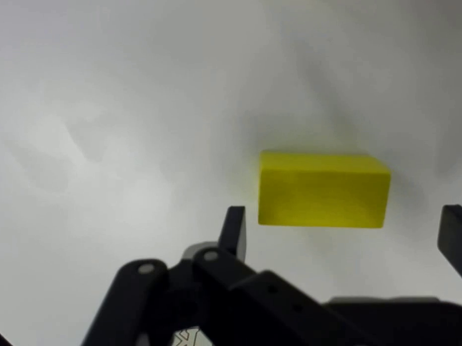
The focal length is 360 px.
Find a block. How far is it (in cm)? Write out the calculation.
Location: (322, 197)
Endpoints: (258, 188), (388, 193)
Apparent span = √((388 - 258)² + (193 - 188)²) = 130 px
Real span ≈ 5.9 cm
Distance = focal length × real span / apparent span = 360 × 5.9 / 130 = 16.3 cm
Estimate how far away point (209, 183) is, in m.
0.190
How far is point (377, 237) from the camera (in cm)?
20.4
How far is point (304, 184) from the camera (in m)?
0.162
